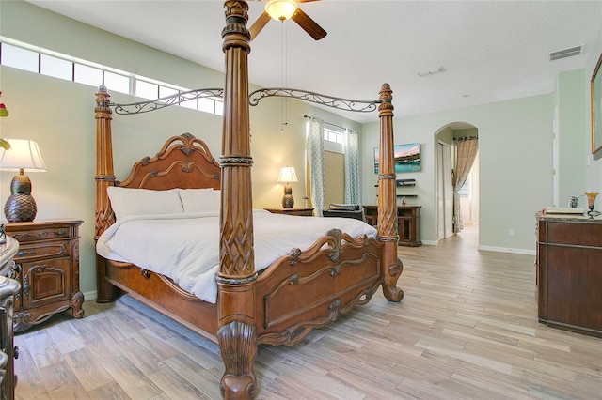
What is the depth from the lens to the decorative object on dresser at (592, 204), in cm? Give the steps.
Opposite edges: (591, 192), (594, 216)
Actual size across the view: about 20.5 cm
Apparent size = sqrt((594 - 591)^2 + (216 - 192)^2) = 24 px
Focal length: about 300 px
Distance = focal length * actual size / apparent size = 300 * 20.5 / 24 = 256.2 cm
